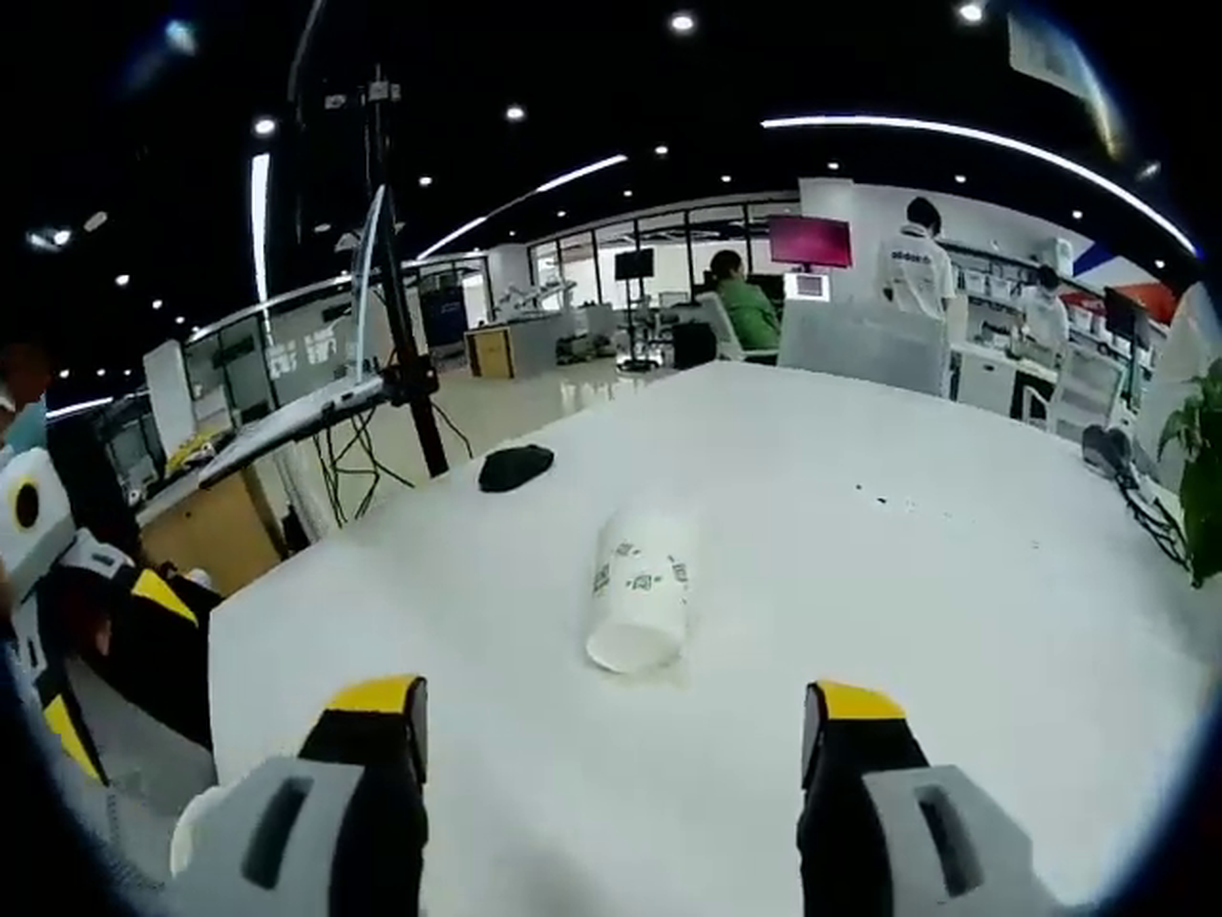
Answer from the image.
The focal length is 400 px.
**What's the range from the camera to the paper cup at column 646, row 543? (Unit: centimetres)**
About 23.9 centimetres

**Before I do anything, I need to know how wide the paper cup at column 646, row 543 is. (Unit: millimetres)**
About 53 millimetres

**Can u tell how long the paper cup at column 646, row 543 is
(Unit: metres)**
About 0.106 metres

